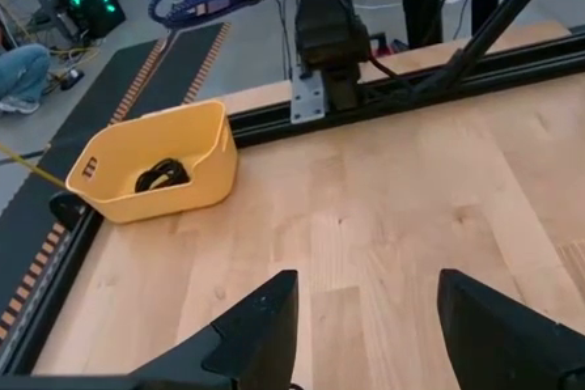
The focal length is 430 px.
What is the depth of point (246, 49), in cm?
306.1
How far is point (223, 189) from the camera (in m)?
0.544
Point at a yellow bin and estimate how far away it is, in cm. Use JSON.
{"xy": [182, 132], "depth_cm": 60.6}
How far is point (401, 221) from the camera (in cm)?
46.0
